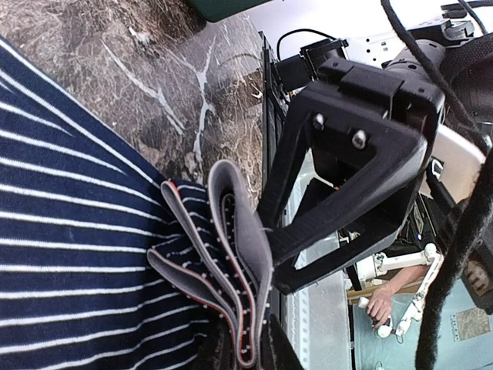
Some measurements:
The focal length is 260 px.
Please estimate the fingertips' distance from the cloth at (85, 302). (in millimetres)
60 mm.
